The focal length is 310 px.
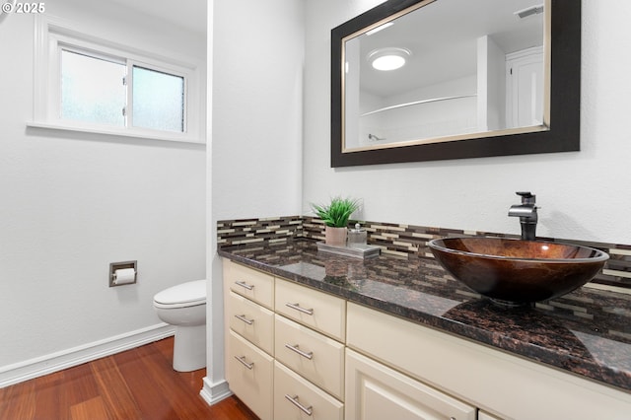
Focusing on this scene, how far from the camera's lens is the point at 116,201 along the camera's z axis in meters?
2.20

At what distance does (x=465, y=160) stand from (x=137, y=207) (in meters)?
2.20

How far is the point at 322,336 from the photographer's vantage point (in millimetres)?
1095

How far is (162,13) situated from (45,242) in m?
1.78

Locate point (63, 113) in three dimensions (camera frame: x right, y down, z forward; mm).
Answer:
(-1672, -638, 2057)

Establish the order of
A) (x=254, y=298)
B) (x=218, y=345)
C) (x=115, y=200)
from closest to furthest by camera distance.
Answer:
(x=254, y=298) → (x=218, y=345) → (x=115, y=200)

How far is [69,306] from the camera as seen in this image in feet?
6.68

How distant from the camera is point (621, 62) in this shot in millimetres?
940

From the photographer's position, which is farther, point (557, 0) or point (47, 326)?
point (47, 326)

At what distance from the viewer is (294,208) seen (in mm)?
2023

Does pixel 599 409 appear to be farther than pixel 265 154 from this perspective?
No

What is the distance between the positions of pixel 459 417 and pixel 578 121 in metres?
0.97

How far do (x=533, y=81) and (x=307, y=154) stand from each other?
1250 mm

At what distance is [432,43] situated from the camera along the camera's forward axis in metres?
1.38

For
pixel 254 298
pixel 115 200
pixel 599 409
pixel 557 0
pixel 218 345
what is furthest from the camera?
pixel 115 200

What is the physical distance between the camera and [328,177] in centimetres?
188

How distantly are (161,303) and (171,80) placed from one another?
1.80m

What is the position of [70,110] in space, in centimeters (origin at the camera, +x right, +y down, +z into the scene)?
(-165, -67, 209)

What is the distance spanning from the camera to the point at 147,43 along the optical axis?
2.34m

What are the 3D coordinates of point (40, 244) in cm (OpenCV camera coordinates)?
(-171, 21, 193)

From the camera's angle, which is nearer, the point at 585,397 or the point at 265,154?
the point at 585,397

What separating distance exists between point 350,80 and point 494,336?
1.46 m

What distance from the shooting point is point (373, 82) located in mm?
1616
